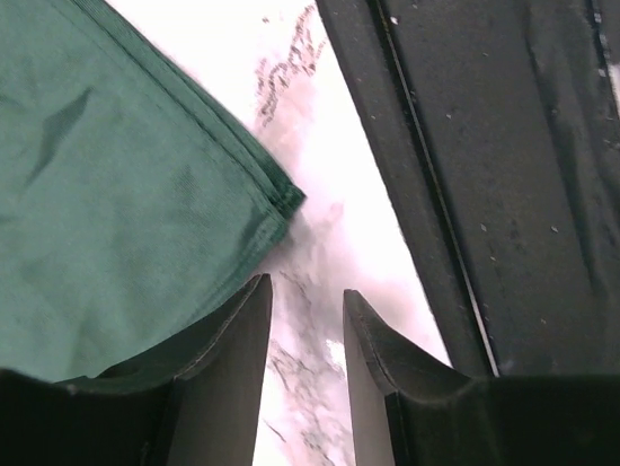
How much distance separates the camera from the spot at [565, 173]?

14.7 cm

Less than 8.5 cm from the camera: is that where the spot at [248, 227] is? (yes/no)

no

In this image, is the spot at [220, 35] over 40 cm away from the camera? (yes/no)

no

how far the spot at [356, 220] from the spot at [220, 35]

8.0 cm

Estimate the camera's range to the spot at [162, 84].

15.7 cm

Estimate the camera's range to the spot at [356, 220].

16.1 cm

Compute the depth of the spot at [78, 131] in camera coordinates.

16.5 cm

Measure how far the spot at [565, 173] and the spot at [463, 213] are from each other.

3.6 cm

